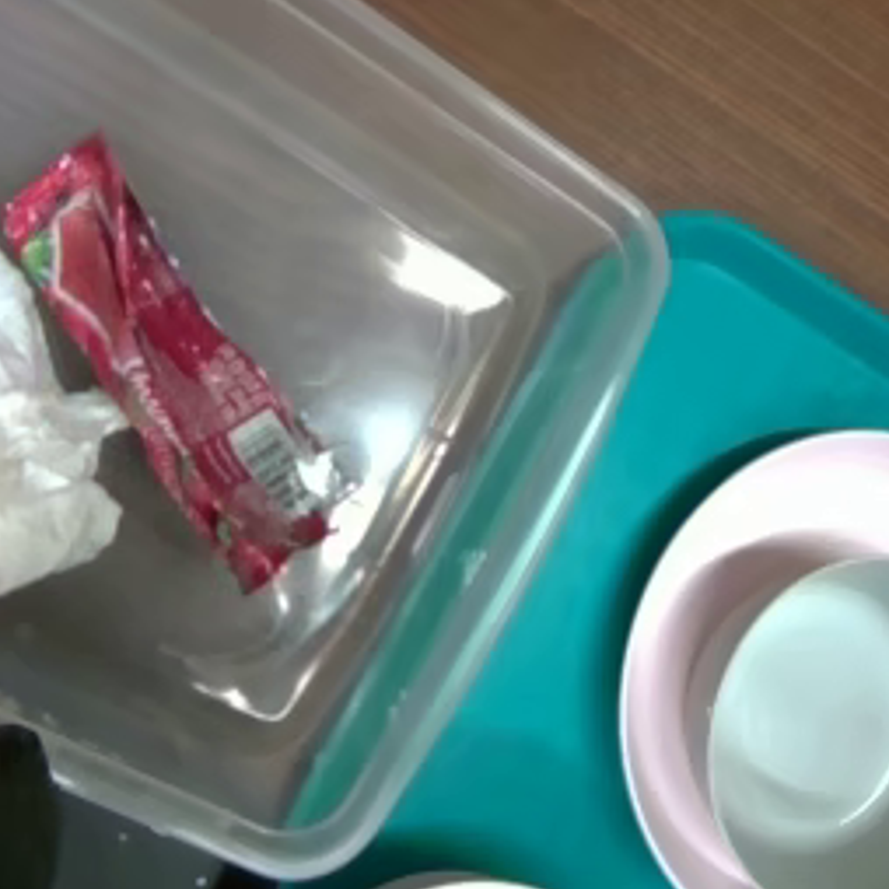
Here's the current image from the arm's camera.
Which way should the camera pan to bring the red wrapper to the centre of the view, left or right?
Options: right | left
left
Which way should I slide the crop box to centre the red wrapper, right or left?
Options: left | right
left
